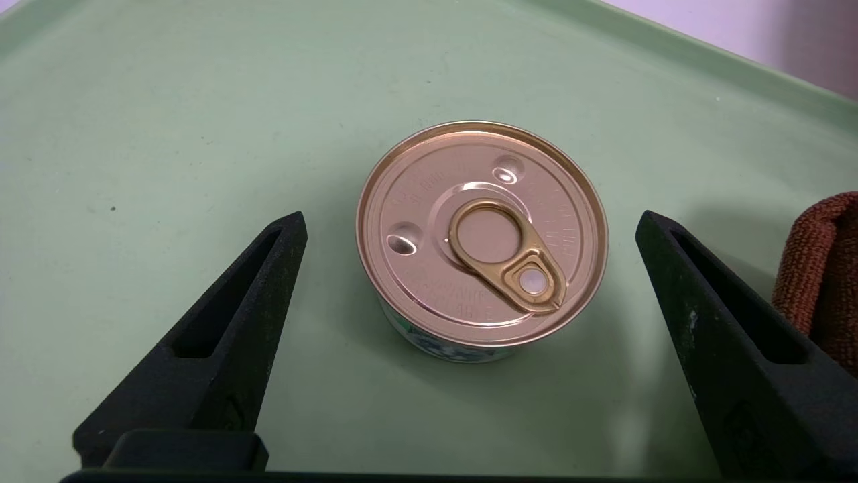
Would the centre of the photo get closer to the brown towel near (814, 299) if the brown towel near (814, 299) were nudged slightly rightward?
No

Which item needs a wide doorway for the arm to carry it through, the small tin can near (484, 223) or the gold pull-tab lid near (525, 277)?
The small tin can

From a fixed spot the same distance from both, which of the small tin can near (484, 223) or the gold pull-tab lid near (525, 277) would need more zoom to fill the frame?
The gold pull-tab lid

